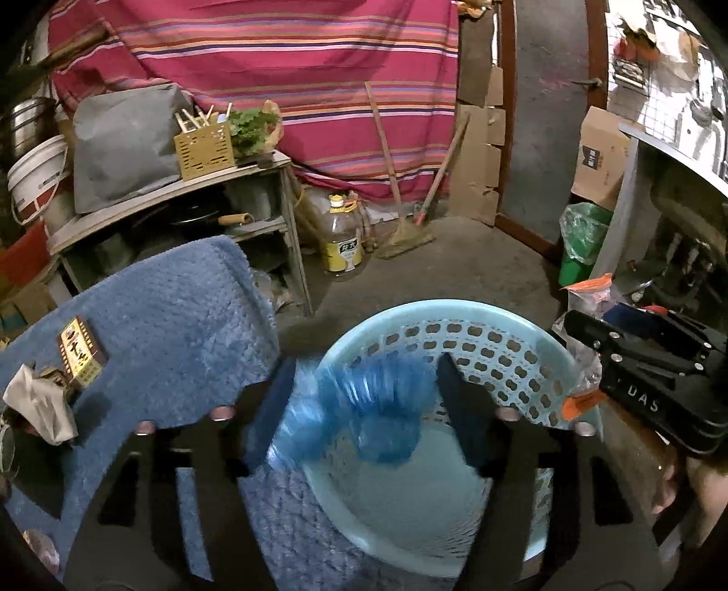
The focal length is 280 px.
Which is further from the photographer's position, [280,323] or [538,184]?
[538,184]

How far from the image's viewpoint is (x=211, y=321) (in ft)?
0.855

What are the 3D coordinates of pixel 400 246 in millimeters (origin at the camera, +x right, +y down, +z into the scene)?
(169, -203, 1299)

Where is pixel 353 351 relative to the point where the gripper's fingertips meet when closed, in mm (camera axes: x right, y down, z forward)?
(-9, 19, 112)

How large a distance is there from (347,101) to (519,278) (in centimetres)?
110.2

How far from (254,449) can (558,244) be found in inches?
60.83

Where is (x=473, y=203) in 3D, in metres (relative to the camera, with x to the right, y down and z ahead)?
(0.652, -0.516, 1.535)

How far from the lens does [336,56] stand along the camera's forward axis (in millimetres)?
847

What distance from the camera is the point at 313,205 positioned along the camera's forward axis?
111.7 centimetres

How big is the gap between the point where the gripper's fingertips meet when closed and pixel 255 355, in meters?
0.154

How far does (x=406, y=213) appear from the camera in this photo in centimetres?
142.0

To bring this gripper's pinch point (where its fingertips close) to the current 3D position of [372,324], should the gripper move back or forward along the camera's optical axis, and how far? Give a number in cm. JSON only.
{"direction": "forward", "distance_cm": 12.2}

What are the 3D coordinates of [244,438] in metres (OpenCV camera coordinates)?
(-0.033, 0.041, 0.064)

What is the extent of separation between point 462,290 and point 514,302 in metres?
0.227

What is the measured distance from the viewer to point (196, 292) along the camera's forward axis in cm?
29.5

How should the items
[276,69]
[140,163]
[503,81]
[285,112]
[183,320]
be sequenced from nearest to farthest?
1. [183,320]
2. [140,163]
3. [276,69]
4. [285,112]
5. [503,81]

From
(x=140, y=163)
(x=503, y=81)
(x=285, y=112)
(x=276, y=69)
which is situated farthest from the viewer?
(x=503, y=81)

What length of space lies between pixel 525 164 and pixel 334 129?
96.8 cm

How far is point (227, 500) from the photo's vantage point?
0.041 m

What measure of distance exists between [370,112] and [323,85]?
0.847 ft

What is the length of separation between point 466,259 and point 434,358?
1.062 meters

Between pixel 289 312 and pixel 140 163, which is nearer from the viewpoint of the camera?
pixel 140 163

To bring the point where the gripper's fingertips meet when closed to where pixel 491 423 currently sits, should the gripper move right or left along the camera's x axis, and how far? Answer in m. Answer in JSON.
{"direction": "right", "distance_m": 0.038}

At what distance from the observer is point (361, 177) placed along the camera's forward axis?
1.239m

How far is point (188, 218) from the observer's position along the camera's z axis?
652 millimetres

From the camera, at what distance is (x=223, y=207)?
0.728m

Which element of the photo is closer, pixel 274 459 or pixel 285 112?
pixel 274 459
